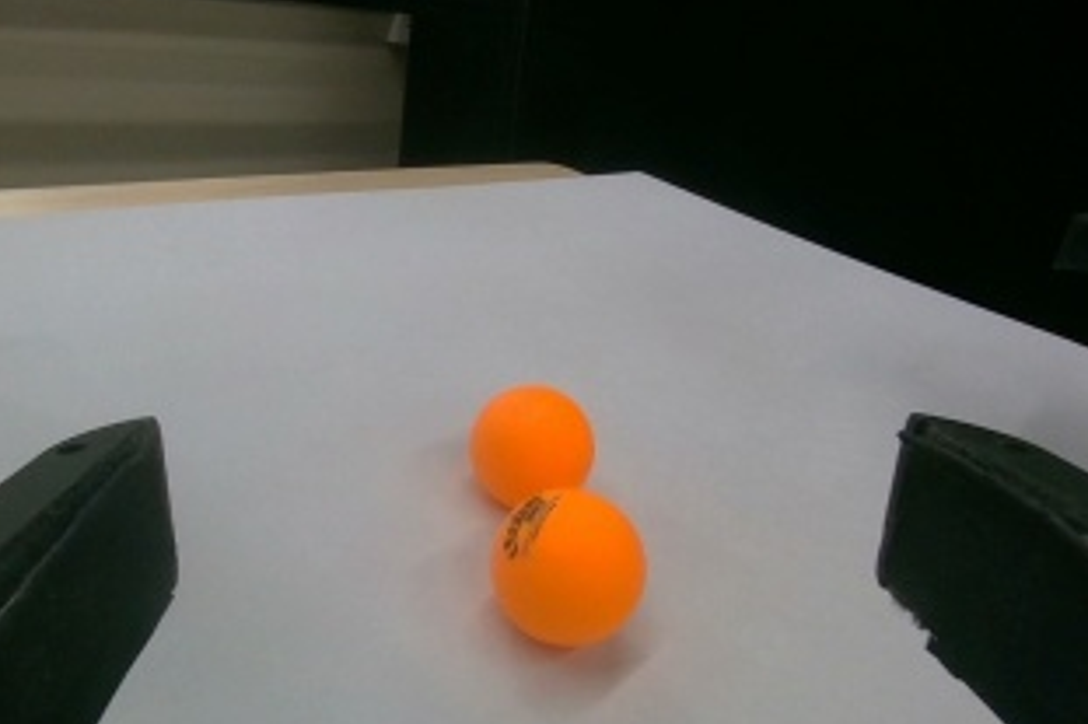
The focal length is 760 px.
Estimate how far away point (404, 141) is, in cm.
145.9
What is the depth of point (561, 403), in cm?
23.7
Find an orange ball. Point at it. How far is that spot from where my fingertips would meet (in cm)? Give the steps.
Where the fingertips would meet: pixel (513, 449), depth ~ 11.4 cm
Orange ball: pixel (568, 547), depth ~ 18.1 cm
Ahead = object depth - fingertip depth = 18.1 - 11.4 = 6.7 cm
Right of the fingertips ~ 1.9 cm
Down from the fingertips ~ 2.8 cm
Total distance = sqrt(ahead**2 + right**2 + down**2) = sqrt(6.7**2 + 1.9**2 + 2.8**2) = 7.5 cm
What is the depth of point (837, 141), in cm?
90.9
